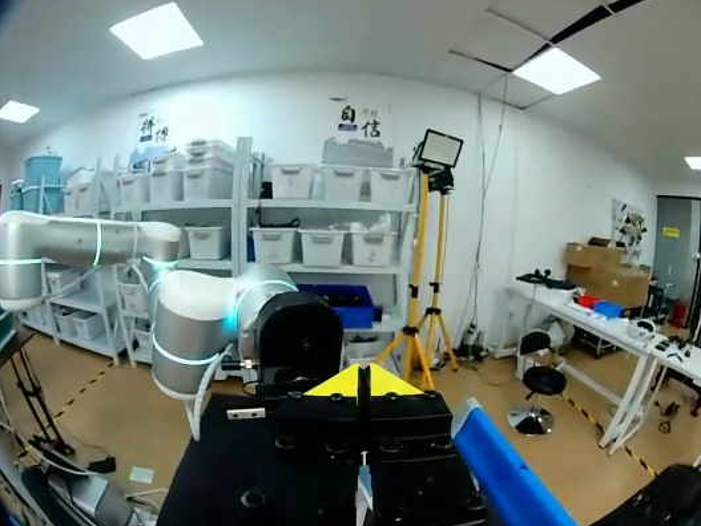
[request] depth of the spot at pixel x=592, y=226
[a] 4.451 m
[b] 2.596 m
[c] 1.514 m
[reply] b
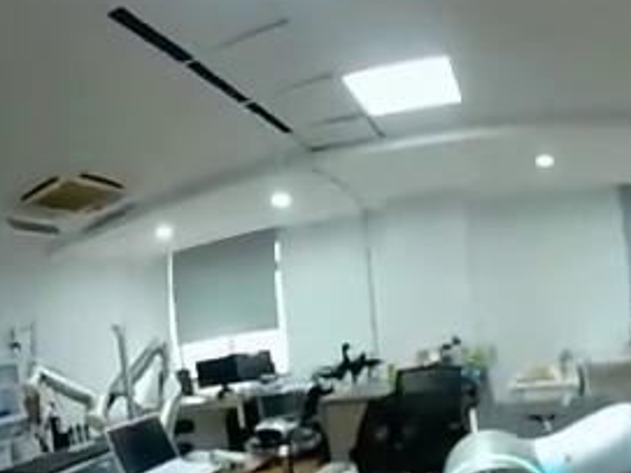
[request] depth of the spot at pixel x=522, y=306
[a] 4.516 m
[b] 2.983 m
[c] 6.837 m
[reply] a
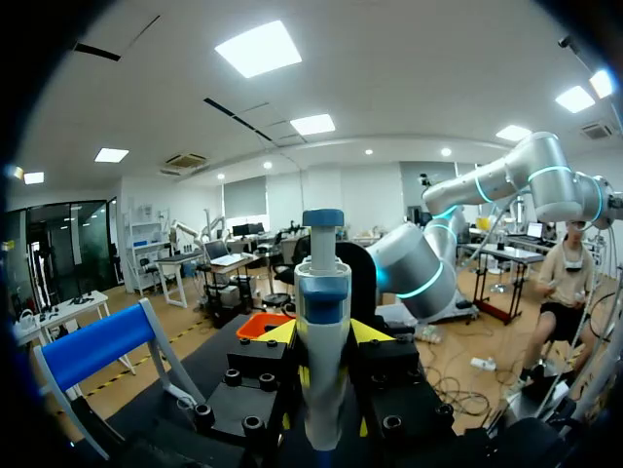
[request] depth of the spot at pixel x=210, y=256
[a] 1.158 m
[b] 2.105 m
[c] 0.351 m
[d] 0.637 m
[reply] b
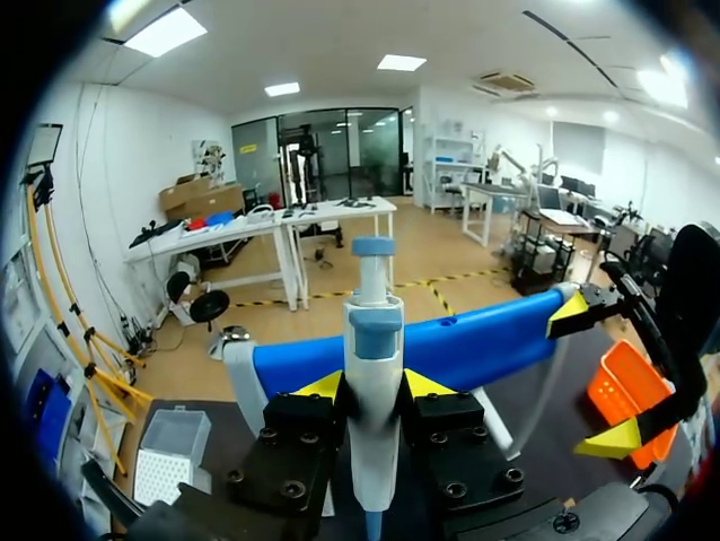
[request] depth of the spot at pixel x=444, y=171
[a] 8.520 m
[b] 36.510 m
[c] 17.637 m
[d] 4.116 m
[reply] d
